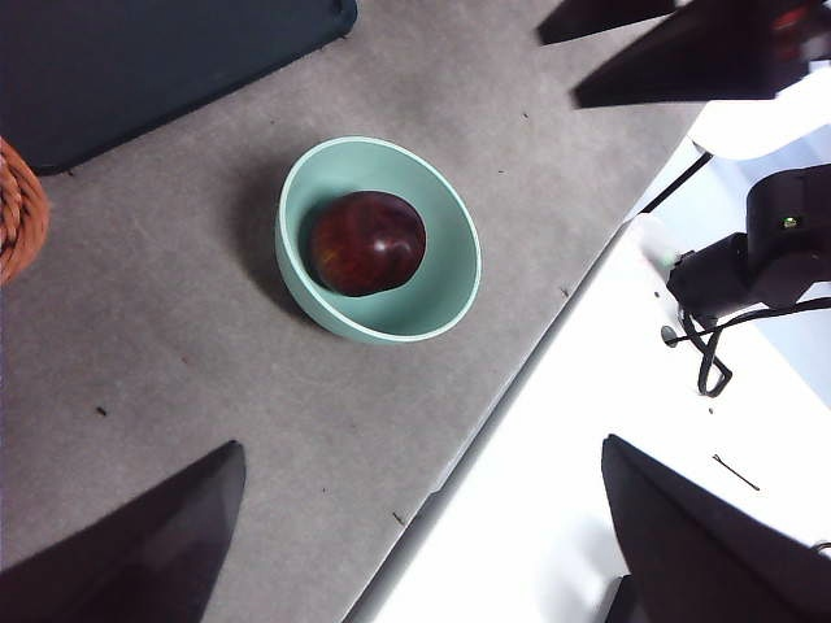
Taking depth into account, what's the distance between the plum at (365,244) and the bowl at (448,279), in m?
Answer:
0.068 m
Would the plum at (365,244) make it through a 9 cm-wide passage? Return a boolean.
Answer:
True
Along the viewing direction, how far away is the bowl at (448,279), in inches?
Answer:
14.1 in.
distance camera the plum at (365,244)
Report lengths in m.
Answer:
Roughly 0.311 m.
